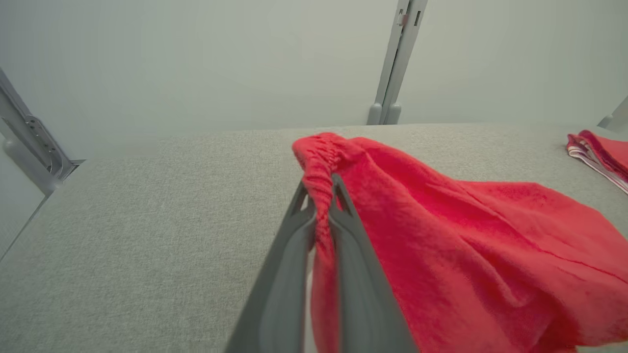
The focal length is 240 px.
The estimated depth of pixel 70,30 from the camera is 49.6 centimeters.
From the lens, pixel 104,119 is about 63.8 centimeters away.
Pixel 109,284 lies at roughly 19.2 centimeters from the camera.
